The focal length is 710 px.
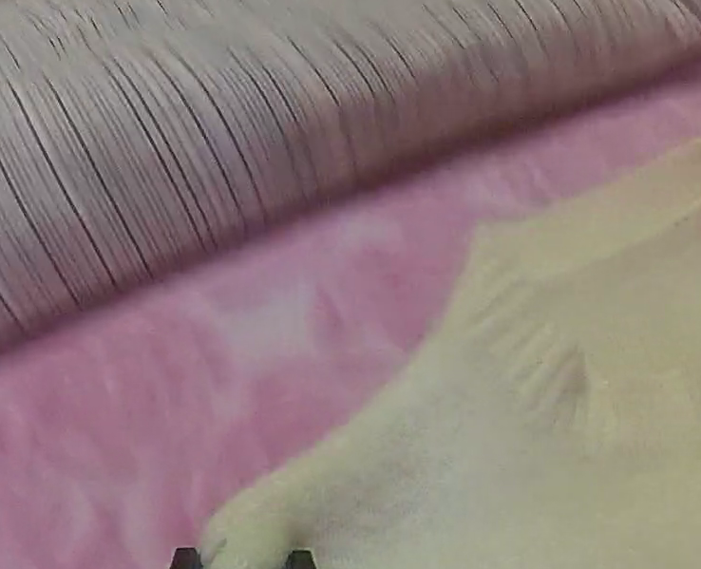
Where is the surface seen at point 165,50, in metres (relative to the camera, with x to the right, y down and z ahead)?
(-0.101, -0.137, 0.383)

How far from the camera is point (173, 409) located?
0.980 ft

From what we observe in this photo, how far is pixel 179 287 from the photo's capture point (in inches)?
14.56

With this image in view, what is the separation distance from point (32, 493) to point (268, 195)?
0.681 feet

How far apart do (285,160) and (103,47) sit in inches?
5.20

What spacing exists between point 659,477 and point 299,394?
0.153 m

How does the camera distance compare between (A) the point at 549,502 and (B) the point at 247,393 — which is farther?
(B) the point at 247,393

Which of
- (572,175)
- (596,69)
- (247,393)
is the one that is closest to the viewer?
(247,393)

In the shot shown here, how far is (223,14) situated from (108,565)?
0.336 meters

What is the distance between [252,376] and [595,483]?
160 millimetres

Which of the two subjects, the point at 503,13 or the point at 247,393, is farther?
the point at 503,13

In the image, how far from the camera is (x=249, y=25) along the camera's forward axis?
1.344ft

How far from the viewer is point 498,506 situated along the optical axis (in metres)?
0.199

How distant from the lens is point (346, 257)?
1.228 feet

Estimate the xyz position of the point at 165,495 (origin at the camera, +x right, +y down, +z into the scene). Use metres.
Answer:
(-0.072, 0.082, 0.261)

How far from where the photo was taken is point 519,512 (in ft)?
0.652

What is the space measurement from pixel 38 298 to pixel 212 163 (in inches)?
4.61

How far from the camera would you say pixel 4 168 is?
0.329 m

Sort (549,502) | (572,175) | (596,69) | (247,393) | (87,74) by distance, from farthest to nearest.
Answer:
(596,69)
(572,175)
(87,74)
(247,393)
(549,502)

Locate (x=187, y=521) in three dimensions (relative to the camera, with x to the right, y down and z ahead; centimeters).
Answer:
(-6.0, 8.9, 25.1)

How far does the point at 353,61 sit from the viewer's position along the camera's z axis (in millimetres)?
399

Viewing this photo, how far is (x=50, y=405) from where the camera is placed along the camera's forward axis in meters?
0.307

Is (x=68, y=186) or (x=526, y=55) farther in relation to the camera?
(x=526, y=55)
